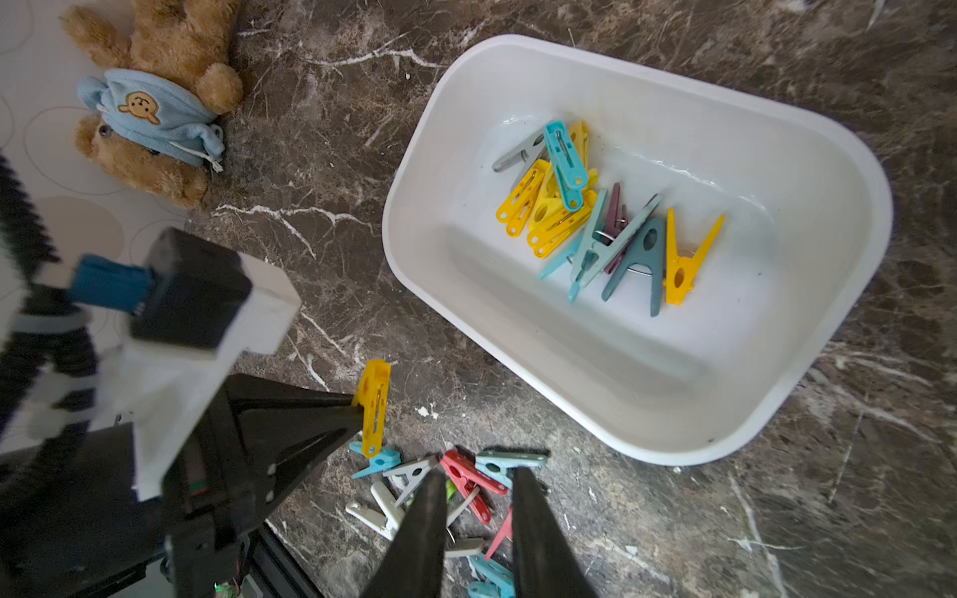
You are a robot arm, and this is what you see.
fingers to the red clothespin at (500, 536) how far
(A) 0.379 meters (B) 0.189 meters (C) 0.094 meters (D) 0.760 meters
B
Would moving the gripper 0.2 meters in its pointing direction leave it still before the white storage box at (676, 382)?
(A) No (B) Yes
A
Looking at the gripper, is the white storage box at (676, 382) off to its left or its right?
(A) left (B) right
B
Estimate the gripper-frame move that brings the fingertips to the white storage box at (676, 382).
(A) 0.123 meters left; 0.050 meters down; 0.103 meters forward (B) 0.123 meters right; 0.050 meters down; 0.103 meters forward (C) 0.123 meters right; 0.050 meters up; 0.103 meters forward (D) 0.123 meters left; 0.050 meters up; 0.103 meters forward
B
